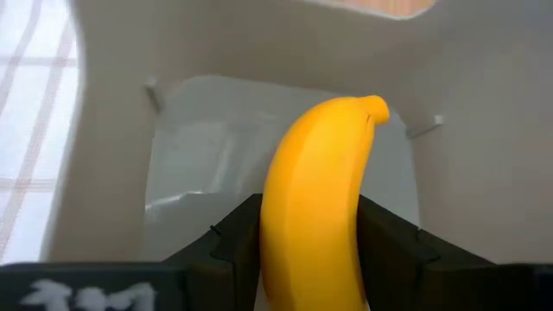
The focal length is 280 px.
farther from viewpoint the banana at pixel (x=315, y=207) vs point (x=23, y=178) = point (x=23, y=178)
point (x=226, y=241) range from camera (centimetres) = 6.7
point (x=326, y=206) depth estimate (centimetres) = 7.7
